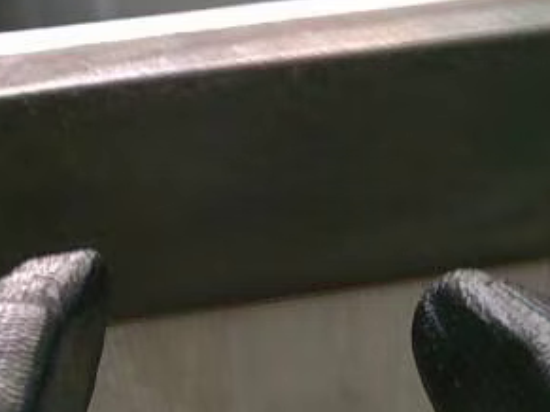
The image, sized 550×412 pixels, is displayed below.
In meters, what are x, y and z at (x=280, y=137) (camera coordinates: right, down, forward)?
(0.001, -0.018, 0.202)

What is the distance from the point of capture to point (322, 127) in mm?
202

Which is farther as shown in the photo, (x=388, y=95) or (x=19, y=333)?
(x=388, y=95)

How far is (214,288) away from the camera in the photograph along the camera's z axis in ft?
0.744

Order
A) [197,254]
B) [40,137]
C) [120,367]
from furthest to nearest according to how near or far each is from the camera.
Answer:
1. [120,367]
2. [197,254]
3. [40,137]

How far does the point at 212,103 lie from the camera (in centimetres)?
19.4

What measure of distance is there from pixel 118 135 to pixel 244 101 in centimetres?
3.4

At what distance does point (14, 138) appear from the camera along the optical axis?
0.192m

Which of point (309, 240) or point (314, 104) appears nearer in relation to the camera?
point (314, 104)

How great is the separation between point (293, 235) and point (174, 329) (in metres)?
0.052

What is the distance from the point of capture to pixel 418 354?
10.9 cm

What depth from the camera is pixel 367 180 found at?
213 mm

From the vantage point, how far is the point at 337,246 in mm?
224

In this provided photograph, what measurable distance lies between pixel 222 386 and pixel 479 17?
0.142 meters

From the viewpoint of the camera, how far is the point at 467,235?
8.99 inches

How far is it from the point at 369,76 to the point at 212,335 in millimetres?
98

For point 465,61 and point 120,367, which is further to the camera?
point 120,367

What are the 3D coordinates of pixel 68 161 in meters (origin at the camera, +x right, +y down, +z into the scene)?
(-0.054, -0.012, 0.197)

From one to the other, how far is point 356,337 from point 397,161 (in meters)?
0.070

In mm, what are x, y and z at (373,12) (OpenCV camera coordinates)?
(27, -55, 221)

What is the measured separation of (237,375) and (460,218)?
0.296ft

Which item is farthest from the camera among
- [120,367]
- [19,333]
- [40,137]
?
[120,367]

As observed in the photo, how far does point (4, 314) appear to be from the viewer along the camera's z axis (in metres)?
0.074
